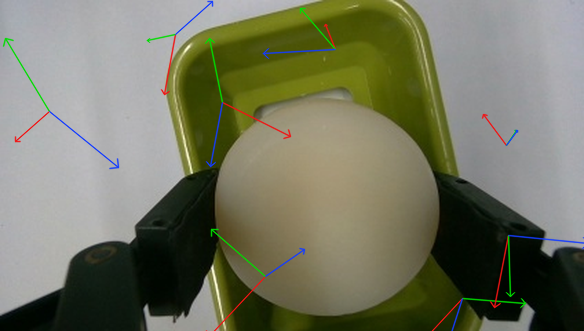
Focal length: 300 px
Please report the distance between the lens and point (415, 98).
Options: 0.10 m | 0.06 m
0.10 m

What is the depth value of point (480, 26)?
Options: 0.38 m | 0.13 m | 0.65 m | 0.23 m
0.13 m

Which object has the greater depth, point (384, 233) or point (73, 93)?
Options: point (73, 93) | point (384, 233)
point (73, 93)

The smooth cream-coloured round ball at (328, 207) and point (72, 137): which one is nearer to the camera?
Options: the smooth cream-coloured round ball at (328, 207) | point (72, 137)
the smooth cream-coloured round ball at (328, 207)

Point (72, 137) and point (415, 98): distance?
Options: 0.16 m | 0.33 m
0.16 m

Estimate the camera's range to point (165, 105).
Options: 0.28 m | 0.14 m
0.14 m

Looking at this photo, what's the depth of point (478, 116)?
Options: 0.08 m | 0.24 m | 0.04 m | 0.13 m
0.13 m

